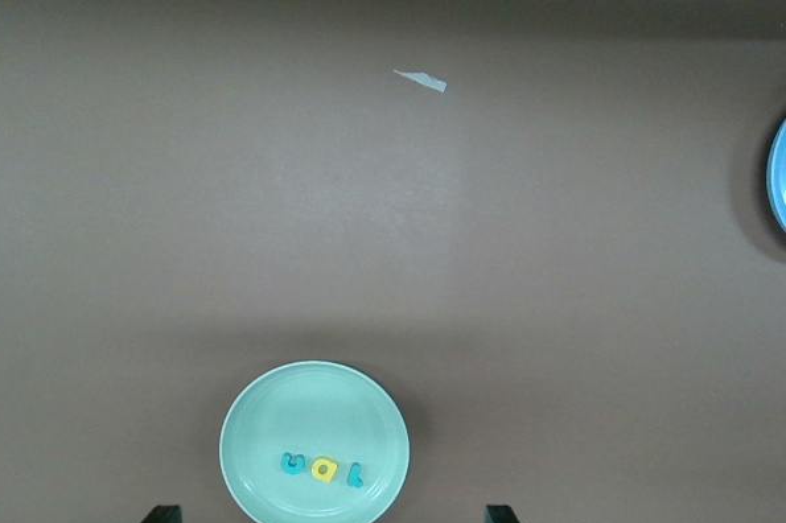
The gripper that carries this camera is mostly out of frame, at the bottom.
Sideways adjustment for the plate @ [315, 445] in metres?
0.047 m left

Would a 0.5 m advance of the TCP along its approach vector fall short of the plate @ [315, 445]? Return a boolean.
false

